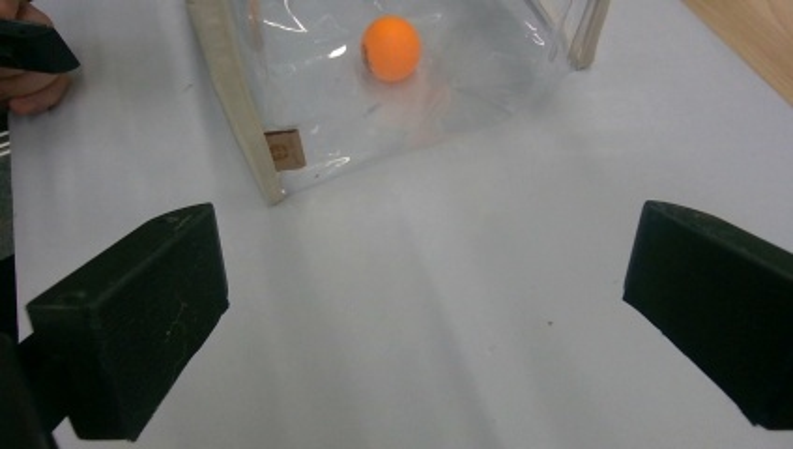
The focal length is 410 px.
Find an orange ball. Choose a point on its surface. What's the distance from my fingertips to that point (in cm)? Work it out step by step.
Where the fingertips would meet: pixel (427, 247), depth ≈ 11.2 cm
Orange ball: pixel (391, 42), depth ≈ 26.2 cm
Forward = object depth - fingertip depth = 26.2 - 11.2 = 15.0 cm
Right of the fingertips ≈ -1.1 cm
Down from the fingertips ≈ -12.4 cm
Straight-line distance = sqrt(forward^2 + right^2 + down^2) = sqrt(15.0^2 + (-1.1)^2 + (-12.4)^2) = 19.5 cm
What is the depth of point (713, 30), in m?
0.291
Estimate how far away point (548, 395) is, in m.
0.207
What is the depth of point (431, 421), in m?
0.206
